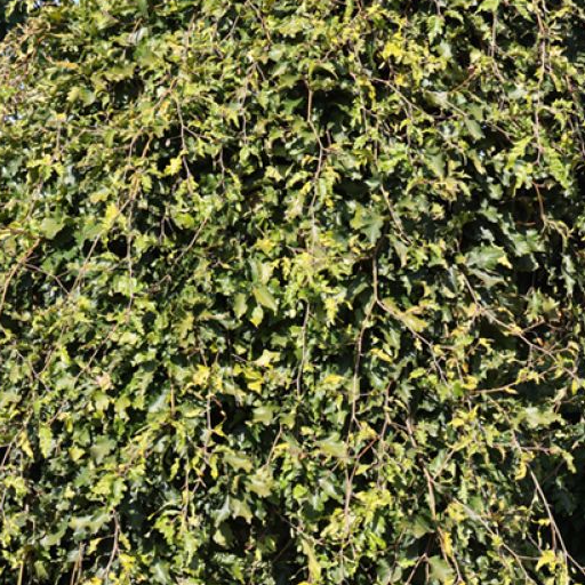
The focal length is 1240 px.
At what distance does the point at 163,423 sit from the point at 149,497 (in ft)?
0.95

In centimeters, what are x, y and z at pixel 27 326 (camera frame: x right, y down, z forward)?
(-81, 10, 379)

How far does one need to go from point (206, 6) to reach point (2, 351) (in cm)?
120

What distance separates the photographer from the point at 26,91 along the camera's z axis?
4.11 m

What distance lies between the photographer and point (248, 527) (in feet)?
11.4

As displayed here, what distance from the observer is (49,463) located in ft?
11.8

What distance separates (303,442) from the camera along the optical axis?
3.27 m

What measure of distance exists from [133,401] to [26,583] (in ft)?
3.05

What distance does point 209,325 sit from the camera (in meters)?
3.36

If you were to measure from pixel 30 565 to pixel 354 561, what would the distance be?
1.19 metres

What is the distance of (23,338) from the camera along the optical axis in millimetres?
3750

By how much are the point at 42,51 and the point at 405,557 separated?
2.02 metres

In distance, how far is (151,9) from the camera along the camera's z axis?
3.71m

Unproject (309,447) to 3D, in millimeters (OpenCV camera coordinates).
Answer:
(44, 409, 3259)

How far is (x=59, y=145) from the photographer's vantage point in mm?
3706

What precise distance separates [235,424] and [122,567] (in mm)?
507

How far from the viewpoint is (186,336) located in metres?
3.33

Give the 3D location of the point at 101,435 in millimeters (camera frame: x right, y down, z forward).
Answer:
(-541, 405, 3483)
